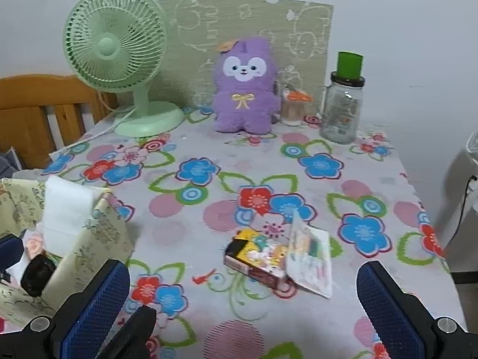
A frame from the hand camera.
In a horizontally flipped copy of this photo, which side would the pale green fan near (115,31) be on compared with the purple plush toy near (245,101), left or right?
Options: right | left
right
Measured horizontally, which is nearer the left border of the photo: the pale green fan near (115,31) or the purple plush toy near (245,101)?
Options: the pale green fan | the purple plush toy
the pale green fan
